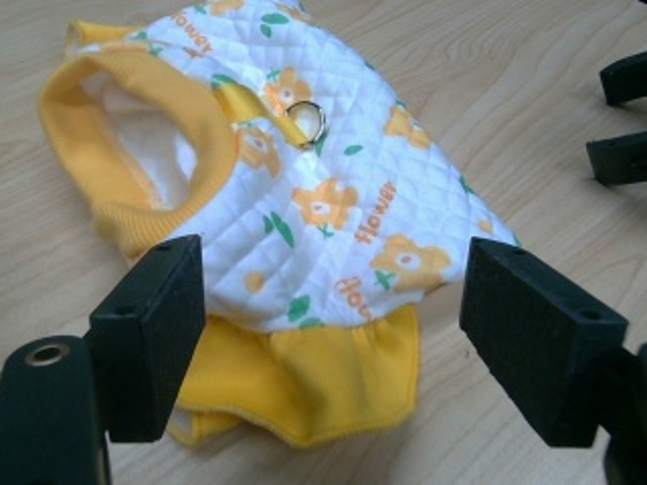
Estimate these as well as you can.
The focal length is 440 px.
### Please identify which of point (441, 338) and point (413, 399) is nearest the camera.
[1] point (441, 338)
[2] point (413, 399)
2

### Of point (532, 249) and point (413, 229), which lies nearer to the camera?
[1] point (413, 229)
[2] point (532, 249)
1

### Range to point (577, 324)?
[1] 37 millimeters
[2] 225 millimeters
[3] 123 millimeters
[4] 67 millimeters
4

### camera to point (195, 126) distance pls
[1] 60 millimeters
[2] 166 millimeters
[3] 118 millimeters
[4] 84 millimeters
2

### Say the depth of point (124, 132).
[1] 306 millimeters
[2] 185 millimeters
2

